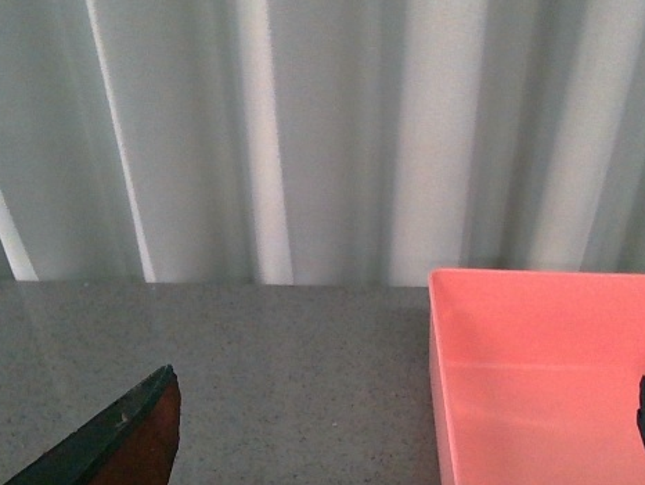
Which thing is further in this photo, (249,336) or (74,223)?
(74,223)

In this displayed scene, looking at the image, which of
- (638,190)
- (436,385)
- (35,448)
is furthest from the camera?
(638,190)

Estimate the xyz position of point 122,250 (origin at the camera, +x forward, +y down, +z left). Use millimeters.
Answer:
(721, 10, 256)

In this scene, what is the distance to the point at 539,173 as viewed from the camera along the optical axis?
620 millimetres

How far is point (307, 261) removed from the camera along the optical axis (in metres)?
0.670

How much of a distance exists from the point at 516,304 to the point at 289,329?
23.9 cm

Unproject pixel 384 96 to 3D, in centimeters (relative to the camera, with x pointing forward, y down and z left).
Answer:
(58.9, -15.5, -6.6)

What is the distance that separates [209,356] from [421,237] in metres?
0.276

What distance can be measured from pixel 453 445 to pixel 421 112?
0.366 m

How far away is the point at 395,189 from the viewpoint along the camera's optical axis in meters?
0.632

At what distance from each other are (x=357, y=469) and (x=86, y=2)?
474 mm

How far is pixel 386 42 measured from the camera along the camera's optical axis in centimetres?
55.9

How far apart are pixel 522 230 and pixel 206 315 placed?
0.390 metres

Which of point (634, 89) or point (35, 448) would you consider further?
point (634, 89)

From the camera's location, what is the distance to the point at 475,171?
1.966 ft

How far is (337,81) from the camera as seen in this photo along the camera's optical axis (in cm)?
57.6

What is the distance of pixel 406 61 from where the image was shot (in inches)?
21.85

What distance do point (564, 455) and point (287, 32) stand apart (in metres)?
0.451

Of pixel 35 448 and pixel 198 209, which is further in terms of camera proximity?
pixel 198 209

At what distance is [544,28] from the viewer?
1.799ft

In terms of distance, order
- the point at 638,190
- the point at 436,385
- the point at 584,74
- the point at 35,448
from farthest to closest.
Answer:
the point at 638,190 > the point at 584,74 > the point at 35,448 > the point at 436,385

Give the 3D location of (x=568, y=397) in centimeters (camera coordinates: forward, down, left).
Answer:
(49.2, 14.3, -22.8)

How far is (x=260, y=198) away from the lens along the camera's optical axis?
24.76 inches
